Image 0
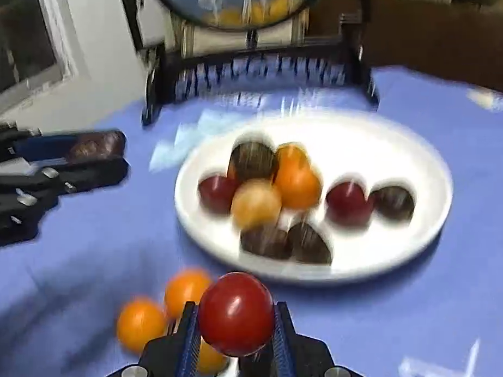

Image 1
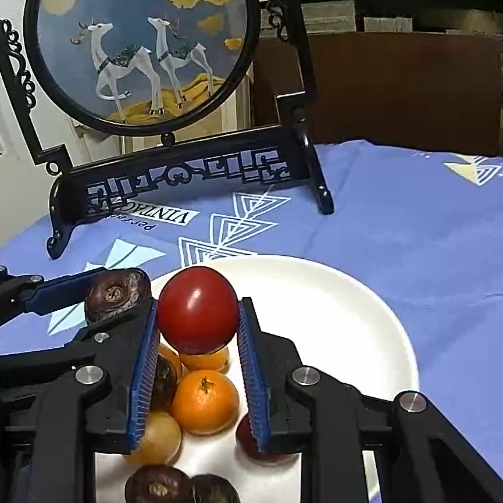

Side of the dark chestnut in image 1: left.
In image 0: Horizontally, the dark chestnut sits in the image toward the right.
